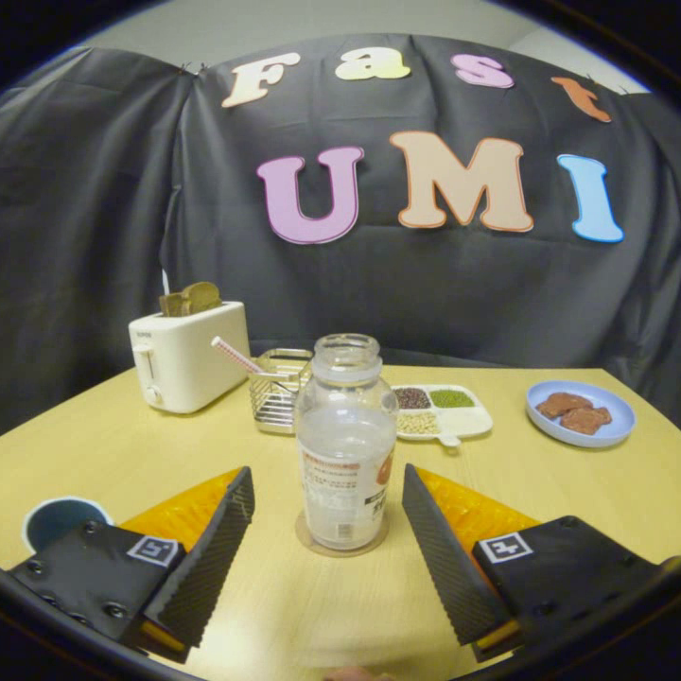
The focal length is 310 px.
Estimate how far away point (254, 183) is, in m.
0.780
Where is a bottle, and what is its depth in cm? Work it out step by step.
Position in the image: (347, 408)
Edges: (296, 438), (393, 445)
Span in pixels = √((393 - 296)² + (445 - 438)²) = 97 px
Physical span ≈ 5.3 cm
Depth = focal length · physical span / span in pixels = 310 · 5.3 / 97 = 16.9 cm
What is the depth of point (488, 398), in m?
0.449
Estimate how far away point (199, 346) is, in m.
0.438
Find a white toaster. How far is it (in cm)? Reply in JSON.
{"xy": [187, 372], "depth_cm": 42.2}
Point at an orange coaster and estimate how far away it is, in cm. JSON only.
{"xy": [309, 542], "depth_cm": 21.1}
